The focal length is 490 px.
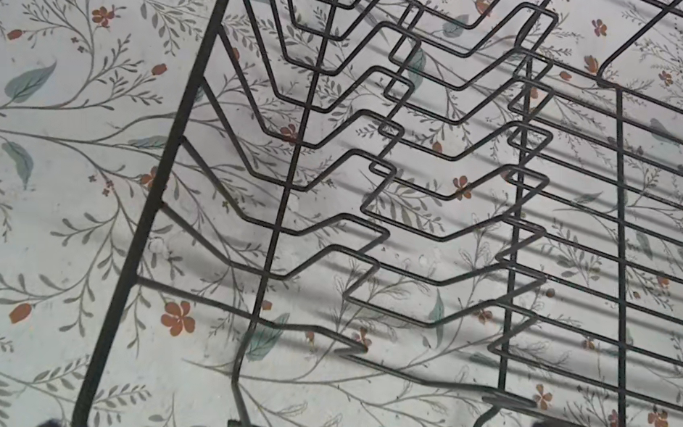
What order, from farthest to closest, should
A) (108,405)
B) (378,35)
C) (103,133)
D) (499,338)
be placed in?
(378,35)
(499,338)
(103,133)
(108,405)

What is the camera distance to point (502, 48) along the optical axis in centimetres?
37.9

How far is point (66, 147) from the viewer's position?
26.5 centimetres

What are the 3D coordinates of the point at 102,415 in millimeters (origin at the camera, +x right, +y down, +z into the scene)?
(-120, 94, 246)

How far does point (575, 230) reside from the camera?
14.17 inches

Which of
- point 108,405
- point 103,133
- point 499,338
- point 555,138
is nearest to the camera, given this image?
point 108,405

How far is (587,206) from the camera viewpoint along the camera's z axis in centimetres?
36.7

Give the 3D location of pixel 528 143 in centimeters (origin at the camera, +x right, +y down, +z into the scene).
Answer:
(13.6, -5.0, 36.5)

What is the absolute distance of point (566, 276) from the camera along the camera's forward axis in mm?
349

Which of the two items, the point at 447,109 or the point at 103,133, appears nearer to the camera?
the point at 103,133

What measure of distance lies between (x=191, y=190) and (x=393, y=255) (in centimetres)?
13.0

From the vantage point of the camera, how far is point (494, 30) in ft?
1.222

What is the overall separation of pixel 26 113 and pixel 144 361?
146 millimetres

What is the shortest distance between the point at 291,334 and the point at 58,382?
120mm

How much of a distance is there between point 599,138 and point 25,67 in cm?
40.1

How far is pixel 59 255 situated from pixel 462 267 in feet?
0.786

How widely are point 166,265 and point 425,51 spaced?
230mm

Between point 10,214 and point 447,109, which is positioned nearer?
point 10,214

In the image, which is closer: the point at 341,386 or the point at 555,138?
the point at 341,386

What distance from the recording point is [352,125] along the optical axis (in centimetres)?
32.4

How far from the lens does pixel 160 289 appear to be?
0.852ft

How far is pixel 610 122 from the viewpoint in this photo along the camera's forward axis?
1.290 feet

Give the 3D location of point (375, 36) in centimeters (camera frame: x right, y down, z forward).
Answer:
(2.3, -12.1, 34.5)
